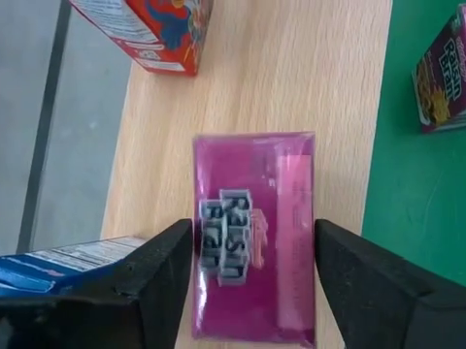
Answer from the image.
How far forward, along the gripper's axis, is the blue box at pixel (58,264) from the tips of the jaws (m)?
Close to 0.027 meters.
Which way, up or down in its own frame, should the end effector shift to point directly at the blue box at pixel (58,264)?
To aim directly at the blue box at pixel (58,264), the end effector must shift, in its own frame, down.
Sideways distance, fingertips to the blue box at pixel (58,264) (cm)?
About 8.8 centimeters to the left.
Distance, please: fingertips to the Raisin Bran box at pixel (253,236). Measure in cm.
Around 0.6 centimeters to the Raisin Bran box at pixel (253,236).
